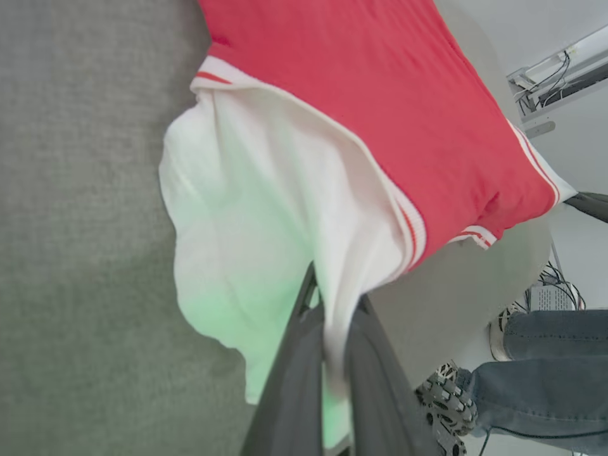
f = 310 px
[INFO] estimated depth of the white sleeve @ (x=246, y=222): 15.0 centimeters.
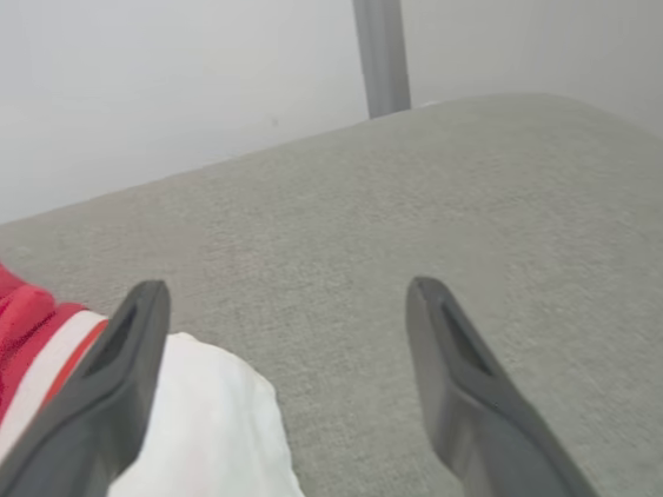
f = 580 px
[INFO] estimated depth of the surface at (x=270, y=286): 28.8 centimeters.
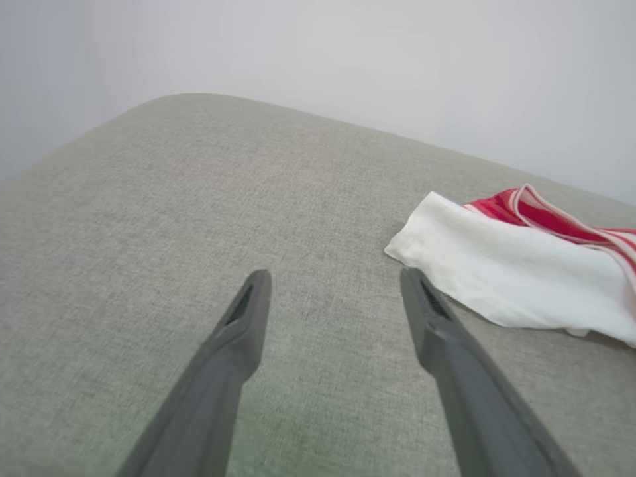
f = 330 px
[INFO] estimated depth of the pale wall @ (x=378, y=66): 46.3 centimeters.
